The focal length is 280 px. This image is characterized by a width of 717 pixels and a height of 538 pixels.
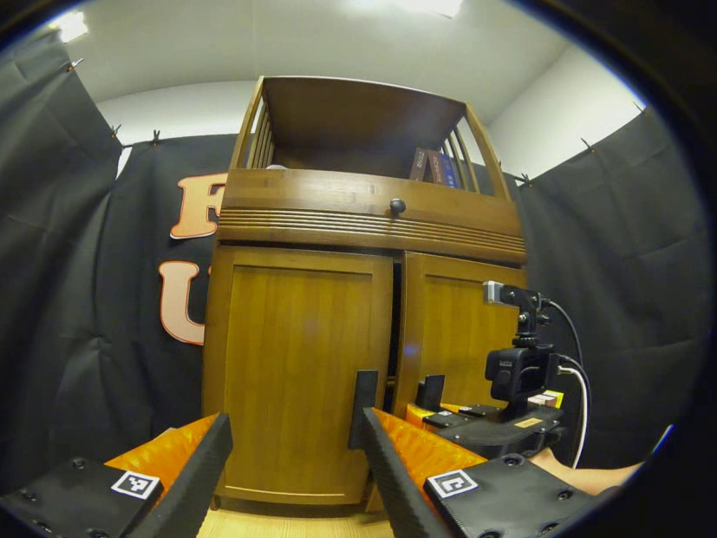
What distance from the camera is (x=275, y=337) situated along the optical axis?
1.231 ft

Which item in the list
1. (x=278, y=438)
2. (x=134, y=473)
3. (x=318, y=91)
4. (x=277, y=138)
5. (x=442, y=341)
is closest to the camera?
(x=134, y=473)

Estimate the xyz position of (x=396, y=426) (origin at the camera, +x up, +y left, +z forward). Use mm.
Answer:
(-90, -25, 122)

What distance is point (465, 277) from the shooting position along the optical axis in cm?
44.9

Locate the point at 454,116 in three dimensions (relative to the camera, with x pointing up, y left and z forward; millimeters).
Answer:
(552, -345, 738)

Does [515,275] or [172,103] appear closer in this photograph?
[515,275]

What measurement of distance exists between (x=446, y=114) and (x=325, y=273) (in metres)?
0.746

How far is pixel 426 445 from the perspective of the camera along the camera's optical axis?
9.9 cm

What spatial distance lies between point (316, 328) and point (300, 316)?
3.2cm

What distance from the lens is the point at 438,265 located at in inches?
17.63

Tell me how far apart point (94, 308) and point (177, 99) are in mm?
1395

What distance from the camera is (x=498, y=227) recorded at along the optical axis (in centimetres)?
49.2

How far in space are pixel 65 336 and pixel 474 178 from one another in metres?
1.374

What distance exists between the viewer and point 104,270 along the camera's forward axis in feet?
2.301

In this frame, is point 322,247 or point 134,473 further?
point 322,247

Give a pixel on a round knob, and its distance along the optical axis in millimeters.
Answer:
[398,205], 444 millimeters

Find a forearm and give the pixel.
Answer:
(590, 475)

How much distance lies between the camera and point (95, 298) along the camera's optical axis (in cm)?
65.1

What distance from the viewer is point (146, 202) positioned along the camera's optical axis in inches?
34.68
